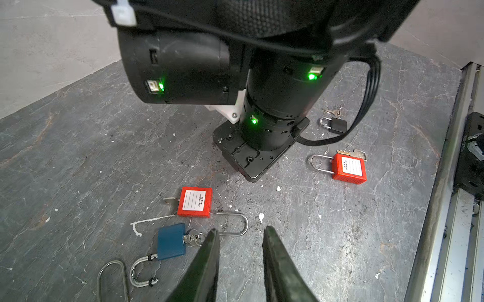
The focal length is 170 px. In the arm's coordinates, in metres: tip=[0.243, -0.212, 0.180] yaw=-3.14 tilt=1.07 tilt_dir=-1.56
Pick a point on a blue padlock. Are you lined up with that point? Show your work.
Blue padlock: at (171, 241)
Spot straight below the gripper: (241, 256)
Error right in the picture ≈ -0.094 m
Error up in the picture ≈ 0.016 m
Picture right, in the arm's axes = (cos(yaw), sin(yaw)) = (cos(-3.14), sin(-3.14)) = (-1.000, -0.002)
Picture up, in the arm's axes = (-sin(yaw), cos(yaw)) = (0.002, -1.000)
Move = error right × picture right + error up × picture up = -0.094 × (-1.000, -0.002) + 0.016 × (0.002, -1.000) = (0.094, -0.016) m
New position = tip + move = (0.243, -0.212) + (0.094, -0.016) = (0.337, -0.228) m
Length of the move = √(0.094² + (-0.016)²) = 0.095 m
Lined up (within 0.02 m)? 0.095 ≥ 0.02, so no
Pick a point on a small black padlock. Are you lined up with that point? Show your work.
Small black padlock: at (338, 124)
Spot straight below the gripper: (241, 256)
Error right in the picture ≈ 0.194 m
Error up in the picture ≈ 0.207 m
Picture right, in the arm's axes = (cos(yaw), sin(yaw)) = (cos(-3.14), sin(-3.14)) = (-1.000, -0.002)
Picture up, in the arm's axes = (-sin(yaw), cos(yaw)) = (0.002, -1.000)
Move = error right × picture right + error up × picture up = 0.194 × (-1.000, -0.002) + 0.207 × (0.002, -1.000) = (-0.194, -0.207) m
New position = tip + move = (0.243, -0.212) + (-0.194, -0.207) = (0.049, -0.419) m
Length of the move = √((-0.194)² + (-0.207)²) = 0.284 m
Lined up (within 0.02 m)? 0.284 ≥ 0.02, so no
